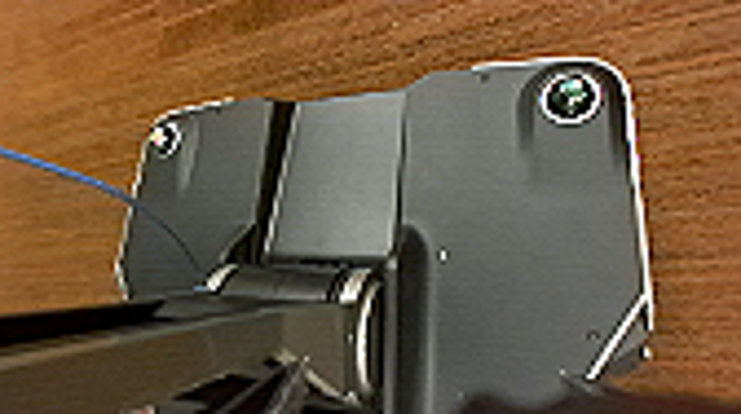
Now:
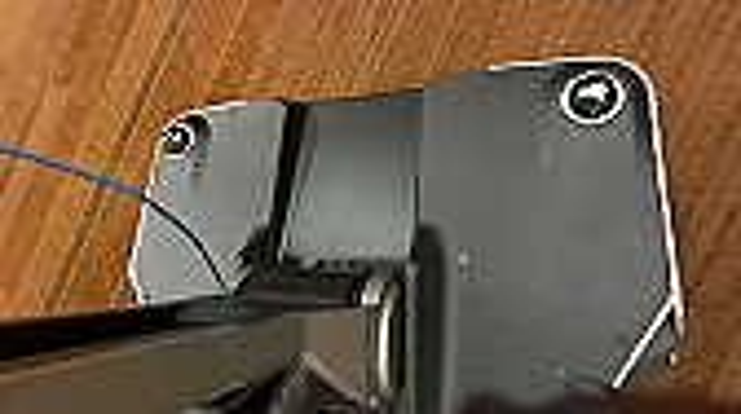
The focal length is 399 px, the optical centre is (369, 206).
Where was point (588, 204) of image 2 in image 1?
[565, 203]
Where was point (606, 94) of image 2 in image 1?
[583, 94]
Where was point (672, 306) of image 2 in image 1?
[645, 301]
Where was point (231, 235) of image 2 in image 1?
[214, 234]
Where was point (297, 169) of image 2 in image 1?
[284, 166]
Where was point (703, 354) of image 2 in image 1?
[682, 350]
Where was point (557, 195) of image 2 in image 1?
[536, 195]
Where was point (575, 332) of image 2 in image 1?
[551, 329]
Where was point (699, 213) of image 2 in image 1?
[679, 211]
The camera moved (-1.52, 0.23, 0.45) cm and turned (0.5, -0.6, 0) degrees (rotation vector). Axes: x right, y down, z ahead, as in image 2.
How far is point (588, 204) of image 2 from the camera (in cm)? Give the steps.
Match in image 1: (565, 203)
Lens distortion: small
Without the rotation = (565, 203) rotated by (-0.5, 0.6, 0) degrees = (570, 206)
Disparity in x = 570 - 588 = -18 px
Pixels from centre = 570 - 369 = 201 px
Depth = (focal length × move right - pixels from centre × move ahead) / disparity = (399 × (-1.52) - 201 × 0.45) / (-18) = (-606.48 - 90.45) / (-18) = -696.93 / (-18) = 38.7 cm
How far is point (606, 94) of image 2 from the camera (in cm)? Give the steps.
Match in image 1: (583, 94)
Lens distortion: small
Without the rotation = (583, 94) rotated by (-0.5, 0.6, 0) degrees = (588, 97)
Disparity in x = 588 - 606 = -18 px
Pixels from centre = 588 - 369 = 219 px
Depth = (focal length × move right - pixels from centre × move ahead) / disparity = (399 × (-1.52) - 219 × 0.45) / (-18) = (-606.48 - 98.55) / (-18) = -705.03 / (-18) = 39.2 cm
